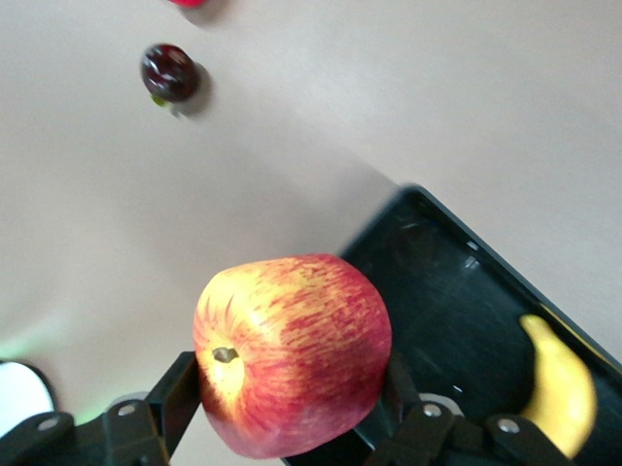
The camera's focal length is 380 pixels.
**Question:** Is the spot at pixel [324, 101] nearer the camera than the apple at [292, 379] is? Return a boolean.
**Answer:** False

**Question:** the depth at the spot at pixel [379, 46] in centimeters?
**Answer:** 36.3

**Question:** How far from the camera would you say the spot at pixel [337, 201] is in centimeters?
**Answer:** 38.8

**Question:** What's the z-distance of the spot at pixel [282, 68] from the camera in centimeters?
**Answer:** 39.9

**Question:** Of the spot at pixel [93, 250] and the spot at pixel [385, 137], which lies nearer to the camera?
**Answer:** spot at pixel [385, 137]

**Question:** At what distance from the camera does the spot at pixel [590, 129] appear in centimeters?
**Answer:** 30.9

**Question:** In the actual world, the apple at [292, 379] is how far from the spot at pixel [282, 68] in centimeters?
**Answer:** 36.3

